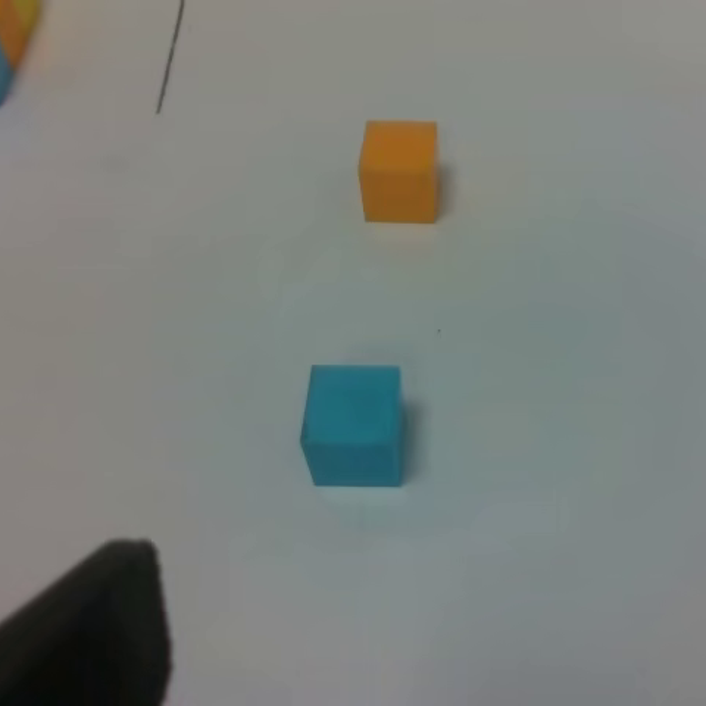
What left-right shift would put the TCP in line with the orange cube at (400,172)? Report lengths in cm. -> 1.0 cm left, roughly.
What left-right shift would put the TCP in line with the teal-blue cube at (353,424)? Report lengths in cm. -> 3.0 cm left, roughly.
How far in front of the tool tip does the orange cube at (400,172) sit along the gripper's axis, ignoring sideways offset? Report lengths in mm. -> 376 mm ahead.
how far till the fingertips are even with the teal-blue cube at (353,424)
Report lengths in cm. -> Something like 23.6 cm.
